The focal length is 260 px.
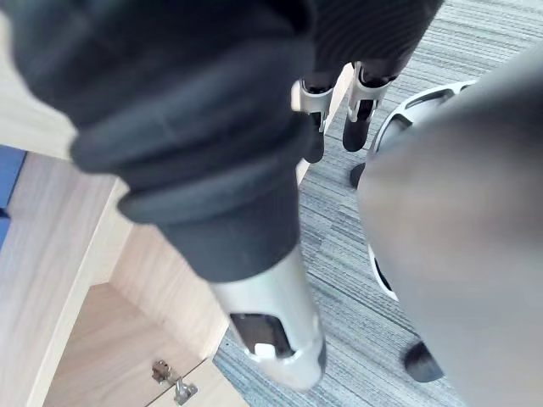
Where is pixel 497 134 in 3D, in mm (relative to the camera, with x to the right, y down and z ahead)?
(91, -31, 99)

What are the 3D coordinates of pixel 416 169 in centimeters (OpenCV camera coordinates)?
(8.3, -2.4, 14.0)

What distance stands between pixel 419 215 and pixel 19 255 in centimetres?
34.3

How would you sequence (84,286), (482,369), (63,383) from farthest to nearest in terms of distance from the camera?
(63,383), (84,286), (482,369)

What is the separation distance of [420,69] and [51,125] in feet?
2.24

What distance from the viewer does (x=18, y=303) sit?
24.8cm

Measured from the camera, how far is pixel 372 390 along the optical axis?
55.0 centimetres

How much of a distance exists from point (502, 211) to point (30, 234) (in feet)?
1.14

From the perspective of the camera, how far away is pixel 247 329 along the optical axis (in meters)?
0.07

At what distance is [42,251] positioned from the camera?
238 millimetres

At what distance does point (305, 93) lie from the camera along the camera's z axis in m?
0.15

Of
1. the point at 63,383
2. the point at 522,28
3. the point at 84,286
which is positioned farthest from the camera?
the point at 522,28

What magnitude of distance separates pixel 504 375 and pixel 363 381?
1.879 ft

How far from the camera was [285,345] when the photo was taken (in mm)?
72

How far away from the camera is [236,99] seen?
44mm

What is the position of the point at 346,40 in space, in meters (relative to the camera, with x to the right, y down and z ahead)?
(0.025, -0.053, 0.078)

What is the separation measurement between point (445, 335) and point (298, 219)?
0.341 feet

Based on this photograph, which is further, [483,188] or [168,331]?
[168,331]

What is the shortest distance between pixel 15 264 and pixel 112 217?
0.416ft

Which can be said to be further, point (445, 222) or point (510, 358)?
point (445, 222)

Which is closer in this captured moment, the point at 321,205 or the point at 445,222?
the point at 445,222

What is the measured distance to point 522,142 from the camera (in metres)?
0.09

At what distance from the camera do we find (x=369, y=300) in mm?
566
